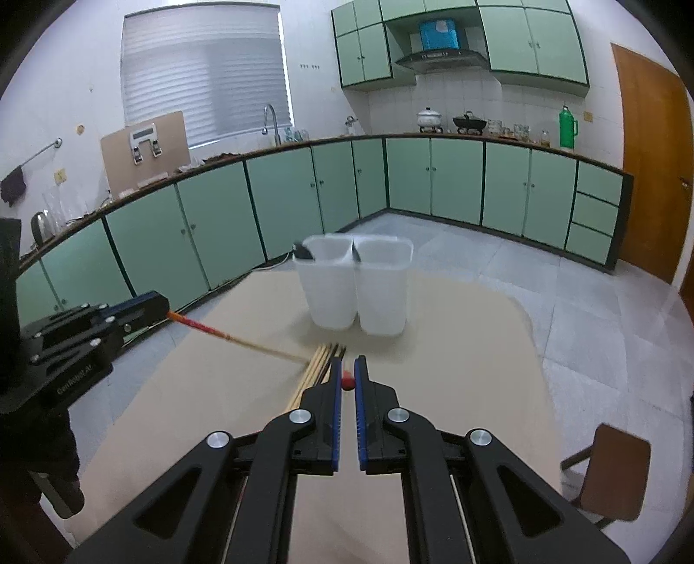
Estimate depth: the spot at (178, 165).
1.214 metres
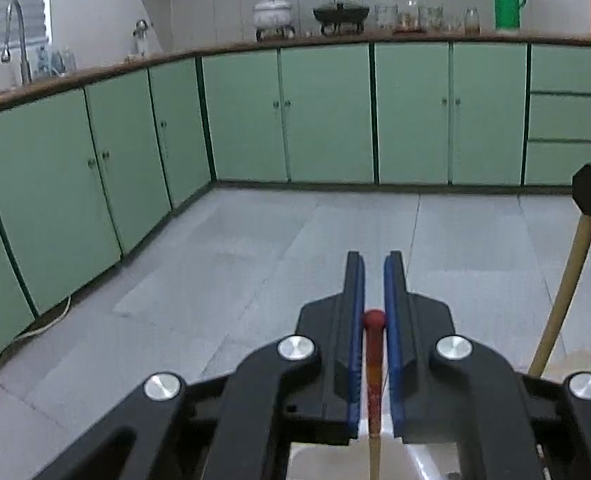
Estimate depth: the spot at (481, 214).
1.788 metres
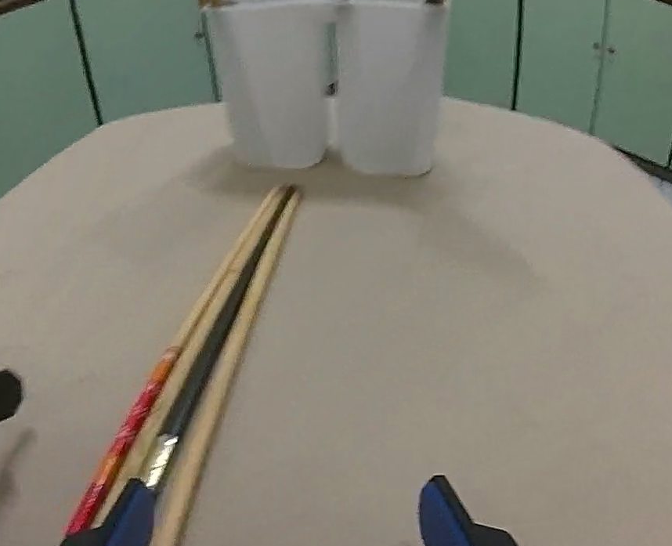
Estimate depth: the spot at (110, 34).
1.317 metres
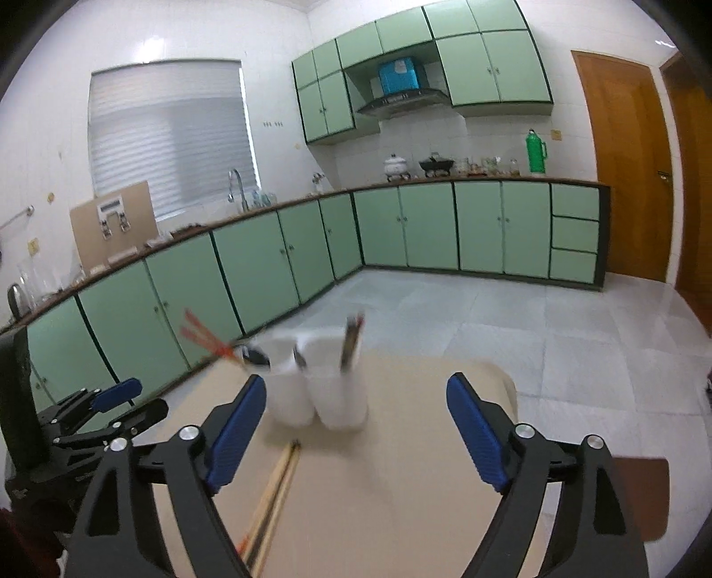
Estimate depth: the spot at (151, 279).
1.130 metres
